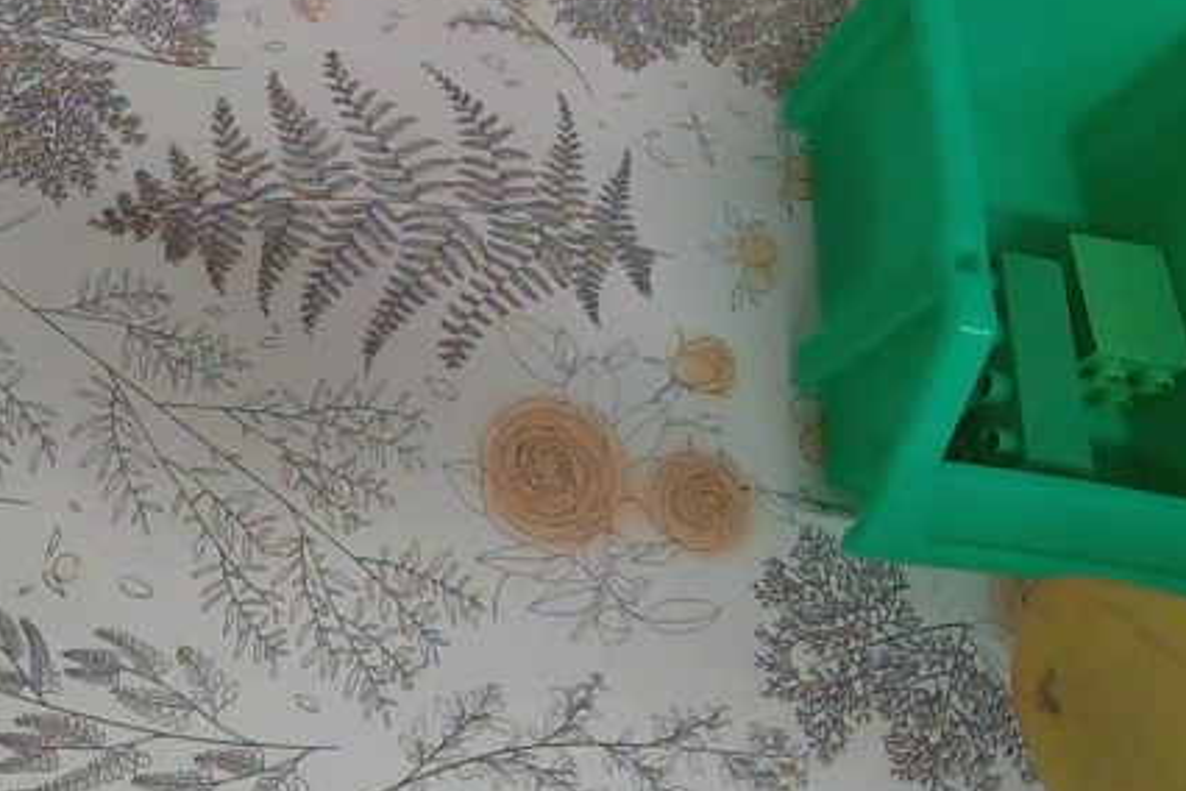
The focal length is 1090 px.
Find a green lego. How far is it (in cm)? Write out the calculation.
Location: (1140, 355)
Edges: (1126, 244), (1139, 391)
Apparent size = sqrt((1139 - 1126)**2 + (391 - 244)**2) = 148 px
True size ~ 4.3 cm
Depth = focal length * true size / apparent size = 1090 * 4.3 / 148 = 31.7 cm
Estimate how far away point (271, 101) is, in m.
0.32
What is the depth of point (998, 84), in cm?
35.7
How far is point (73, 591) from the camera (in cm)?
24.8
